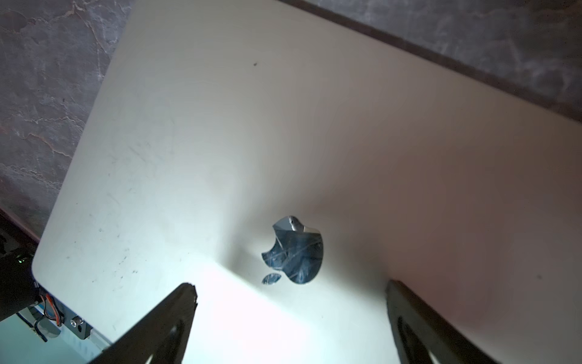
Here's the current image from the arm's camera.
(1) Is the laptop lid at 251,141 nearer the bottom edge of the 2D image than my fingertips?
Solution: no
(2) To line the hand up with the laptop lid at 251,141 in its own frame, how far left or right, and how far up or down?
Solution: 2.1 centimeters left; 5.3 centimeters up
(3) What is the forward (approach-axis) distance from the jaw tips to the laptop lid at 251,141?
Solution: 4.9 centimeters
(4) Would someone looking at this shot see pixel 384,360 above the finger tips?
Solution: no
